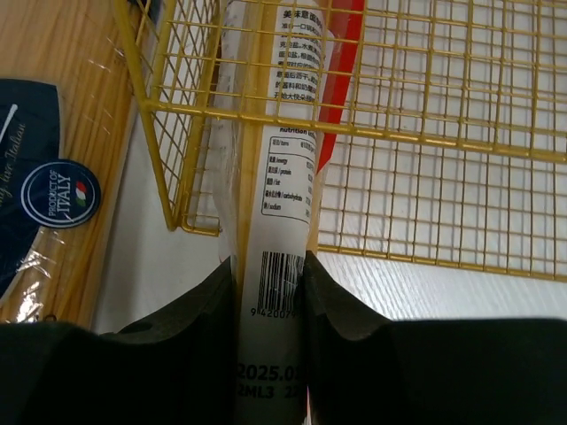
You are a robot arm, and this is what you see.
1. From the camera, how far is the point at (409,70)?
0.206 m
2. Determine whether the point at (299,65) is positioned farther from the camera than the point at (524,257).
No
3. Can you tell me whether the point at (81,282) or the point at (323,202) is closer to the camera?
The point at (81,282)
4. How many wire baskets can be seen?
There is one wire basket.
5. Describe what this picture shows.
A black gripper holds a long package with a barcode and Chinese text at a yellow wire basket on a white surface, with a pack marked as a product of Italy to the left.
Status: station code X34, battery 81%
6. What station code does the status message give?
Station code X34.
7. From the viewpoint of this shot, is the pack located at (276,168) under 0.06 m away?
No
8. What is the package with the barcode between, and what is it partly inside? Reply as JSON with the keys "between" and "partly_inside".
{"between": "the black gripper fingers", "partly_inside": "the yellow wire basket"}
